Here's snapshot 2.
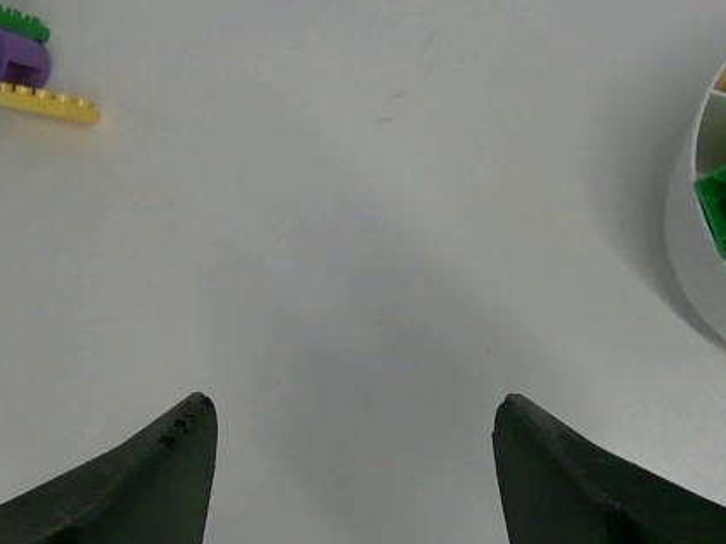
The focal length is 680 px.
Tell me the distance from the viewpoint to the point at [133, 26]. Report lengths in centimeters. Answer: 45.5 centimetres
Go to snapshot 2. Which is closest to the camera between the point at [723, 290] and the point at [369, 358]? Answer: The point at [723, 290]
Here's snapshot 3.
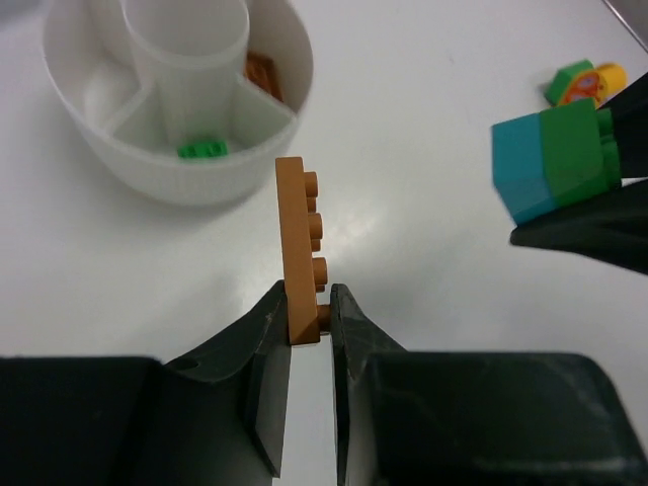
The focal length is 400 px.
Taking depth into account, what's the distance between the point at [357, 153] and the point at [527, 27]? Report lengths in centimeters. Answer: 28.6 centimetres
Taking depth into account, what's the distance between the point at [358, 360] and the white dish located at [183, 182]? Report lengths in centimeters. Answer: 19.3 centimetres
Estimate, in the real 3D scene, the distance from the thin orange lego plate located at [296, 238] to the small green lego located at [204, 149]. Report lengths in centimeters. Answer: 16.1 centimetres
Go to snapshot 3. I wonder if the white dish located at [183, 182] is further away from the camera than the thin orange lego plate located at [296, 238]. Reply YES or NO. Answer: YES
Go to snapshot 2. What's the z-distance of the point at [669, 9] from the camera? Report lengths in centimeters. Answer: 37.0 centimetres
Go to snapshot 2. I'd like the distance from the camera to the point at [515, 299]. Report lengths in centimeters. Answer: 34.9 centimetres
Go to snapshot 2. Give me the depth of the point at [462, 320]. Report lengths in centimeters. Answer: 35.3 centimetres
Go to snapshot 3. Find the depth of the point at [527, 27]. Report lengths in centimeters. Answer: 45.2 centimetres
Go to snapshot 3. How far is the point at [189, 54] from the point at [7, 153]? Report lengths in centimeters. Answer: 15.2 centimetres
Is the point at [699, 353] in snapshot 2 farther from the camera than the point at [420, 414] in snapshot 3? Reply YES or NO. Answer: YES
